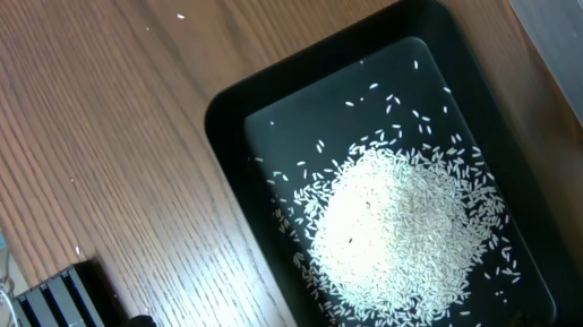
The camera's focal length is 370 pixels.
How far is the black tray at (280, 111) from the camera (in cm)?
26.6
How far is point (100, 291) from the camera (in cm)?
29.4
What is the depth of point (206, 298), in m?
0.294
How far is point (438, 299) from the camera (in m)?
0.281
